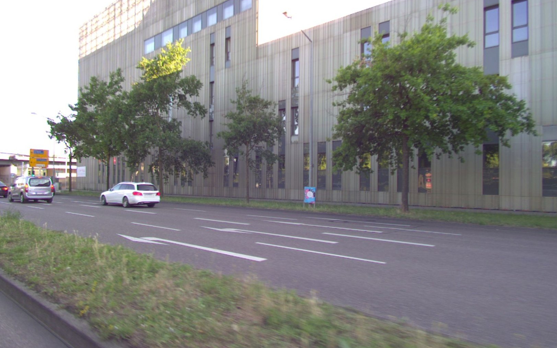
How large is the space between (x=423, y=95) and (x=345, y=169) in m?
7.48

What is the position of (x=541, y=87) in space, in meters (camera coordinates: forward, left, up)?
(19.15, -13.78, 4.43)

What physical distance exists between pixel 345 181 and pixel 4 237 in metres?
21.8

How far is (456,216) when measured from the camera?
14619 mm

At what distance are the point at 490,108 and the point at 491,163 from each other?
324 inches

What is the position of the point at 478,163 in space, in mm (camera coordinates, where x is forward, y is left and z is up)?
(20748, -11526, 582)

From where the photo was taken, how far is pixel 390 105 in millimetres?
14745

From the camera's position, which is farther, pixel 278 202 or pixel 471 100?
pixel 278 202

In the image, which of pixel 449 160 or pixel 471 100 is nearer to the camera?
pixel 471 100

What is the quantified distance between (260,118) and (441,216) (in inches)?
463

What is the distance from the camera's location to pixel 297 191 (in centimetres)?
2826

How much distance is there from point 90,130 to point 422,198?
31902 millimetres

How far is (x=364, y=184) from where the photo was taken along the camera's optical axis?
24855mm

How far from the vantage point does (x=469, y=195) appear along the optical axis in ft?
68.9

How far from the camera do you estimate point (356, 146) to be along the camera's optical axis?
18.0 metres

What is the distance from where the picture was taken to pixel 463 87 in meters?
13.6

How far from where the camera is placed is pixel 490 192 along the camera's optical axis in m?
20.4

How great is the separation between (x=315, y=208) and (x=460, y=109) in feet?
27.1

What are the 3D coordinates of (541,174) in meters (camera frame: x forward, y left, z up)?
(19.05, -13.73, 0.01)

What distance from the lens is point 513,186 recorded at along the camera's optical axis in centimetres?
1975

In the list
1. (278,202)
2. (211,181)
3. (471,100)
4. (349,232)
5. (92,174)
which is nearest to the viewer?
(349,232)

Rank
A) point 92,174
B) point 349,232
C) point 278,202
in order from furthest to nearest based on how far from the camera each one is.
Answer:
point 92,174, point 278,202, point 349,232

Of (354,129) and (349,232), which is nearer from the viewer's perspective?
(349,232)
